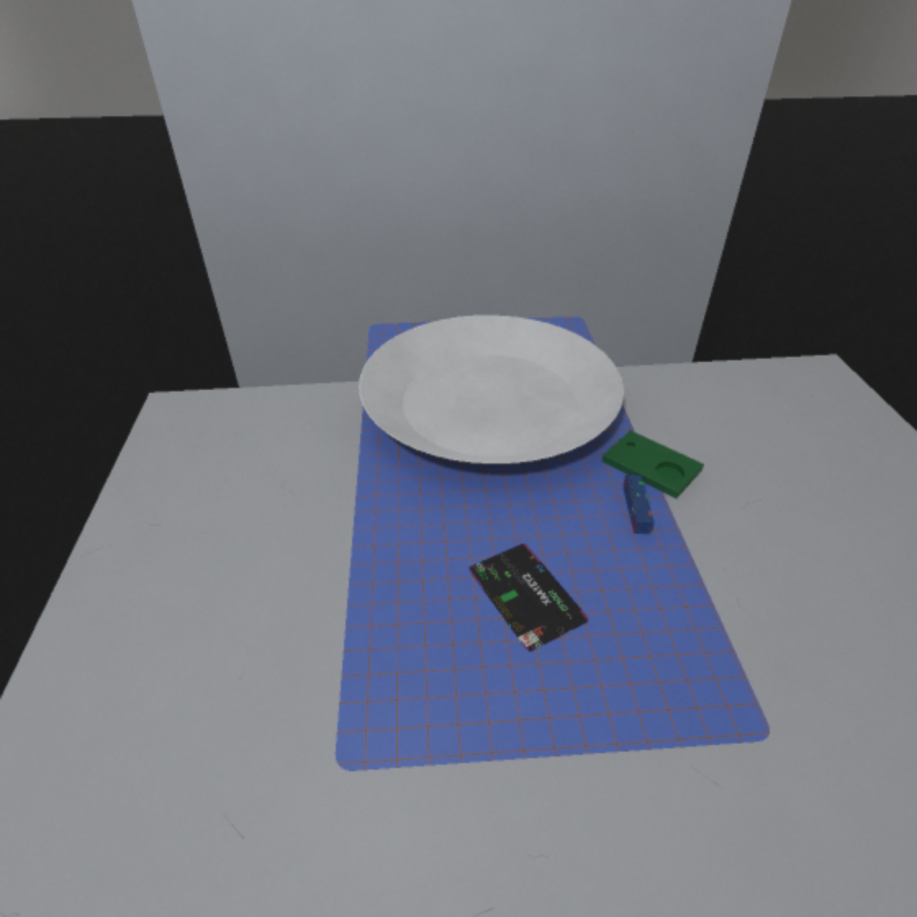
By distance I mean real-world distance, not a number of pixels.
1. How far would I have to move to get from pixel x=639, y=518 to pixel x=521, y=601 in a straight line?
12.4 cm
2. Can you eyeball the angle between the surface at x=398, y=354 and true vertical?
55°
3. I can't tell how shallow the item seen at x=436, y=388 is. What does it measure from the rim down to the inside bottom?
2.8 cm
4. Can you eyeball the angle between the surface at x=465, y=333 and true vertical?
56°
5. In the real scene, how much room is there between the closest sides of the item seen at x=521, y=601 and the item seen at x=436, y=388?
7.0 cm
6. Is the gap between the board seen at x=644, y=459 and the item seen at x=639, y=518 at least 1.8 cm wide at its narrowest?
no
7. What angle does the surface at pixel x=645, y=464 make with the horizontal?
1°
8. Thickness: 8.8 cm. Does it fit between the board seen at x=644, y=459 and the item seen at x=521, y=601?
yes
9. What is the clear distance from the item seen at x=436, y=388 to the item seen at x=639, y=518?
4.3 cm
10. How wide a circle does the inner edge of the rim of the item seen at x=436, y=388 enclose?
26.1 cm
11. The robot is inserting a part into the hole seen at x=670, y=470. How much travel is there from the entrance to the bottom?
0.6 cm
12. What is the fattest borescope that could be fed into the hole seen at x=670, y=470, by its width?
2.5 cm
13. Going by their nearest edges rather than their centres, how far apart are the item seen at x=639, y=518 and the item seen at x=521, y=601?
8.3 cm
